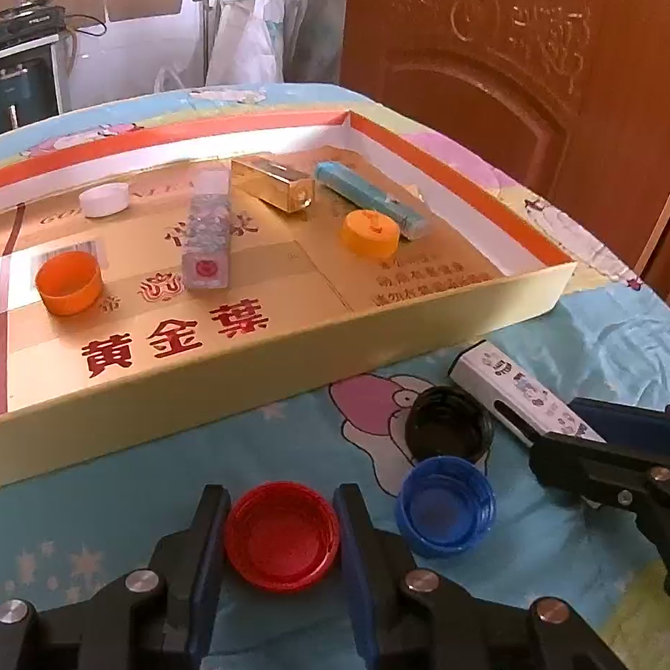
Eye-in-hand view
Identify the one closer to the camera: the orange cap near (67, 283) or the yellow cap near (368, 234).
The orange cap
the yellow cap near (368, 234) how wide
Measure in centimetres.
About 2.9 cm
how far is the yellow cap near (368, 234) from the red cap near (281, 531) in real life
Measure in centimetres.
About 15.0 cm
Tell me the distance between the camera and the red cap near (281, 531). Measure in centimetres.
About 11.8 cm
